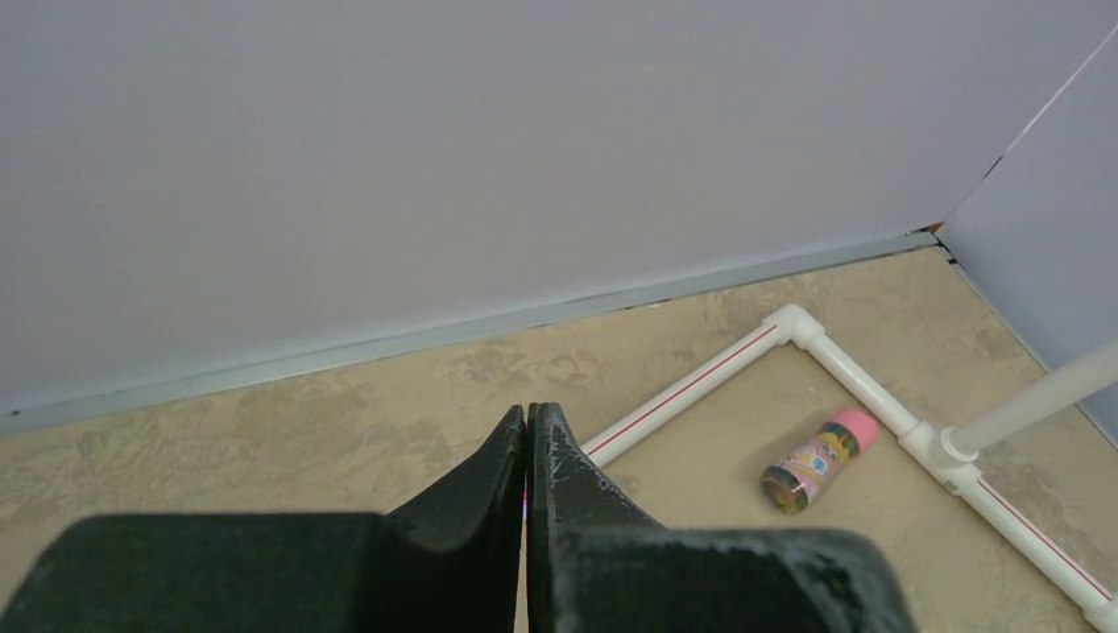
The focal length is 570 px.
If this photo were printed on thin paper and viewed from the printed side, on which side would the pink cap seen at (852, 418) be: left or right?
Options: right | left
right
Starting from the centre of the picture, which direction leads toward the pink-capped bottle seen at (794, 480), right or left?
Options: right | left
right
